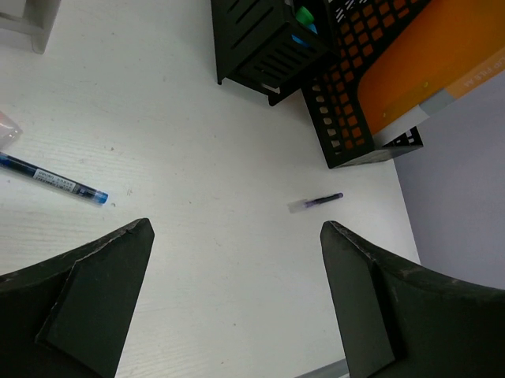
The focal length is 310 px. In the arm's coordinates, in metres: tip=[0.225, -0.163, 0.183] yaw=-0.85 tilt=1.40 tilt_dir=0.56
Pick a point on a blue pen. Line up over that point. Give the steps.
Blue pen: at (54, 179)
Going straight down, the gripper lands at: (108, 275)
Error right in the image ~ -0.061 m
Error up in the image ~ 0.067 m
Image right, in the arm's axes = (cos(yaw), sin(yaw)) = (cos(-0.85), sin(-0.85)) = (0.660, -0.751)
Image up, in the arm's axes = (-sin(yaw), cos(yaw)) = (0.751, 0.660)
Move = error right * image right + error up * image up = -0.061 * (0.660, -0.751) + 0.067 * (0.751, 0.660) = (0.010, 0.090) m
Target = tip + move = (0.225, -0.163) + (0.010, 0.090) = (0.235, -0.073) m
Length of the move = sqrt(0.010**2 + 0.090**2) = 0.091 m
Lined up before moving (within 0.02 m)? 0.091 >= 0.02, so no
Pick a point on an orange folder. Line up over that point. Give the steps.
Orange folder: at (425, 63)
Going straight down, the gripper lands at: (108, 275)
Error right in the image ~ 0.307 m
Error up in the image ~ 0.308 m
Image right, in the arm's axes = (cos(yaw), sin(yaw)) = (cos(-0.85), sin(-0.85)) = (0.660, -0.751)
Image up, in the arm's axes = (-sin(yaw), cos(yaw)) = (0.751, 0.660)
Move = error right * image right + error up * image up = 0.307 * (0.660, -0.751) + 0.308 * (0.751, 0.660) = (0.434, -0.027) m
Target = tip + move = (0.225, -0.163) + (0.434, -0.027) = (0.659, -0.190) m
Length of the move = sqrt(0.434**2 + (-0.027)**2) = 0.435 m
Lined up before moving (within 0.02 m)? 0.435 >= 0.02, so no
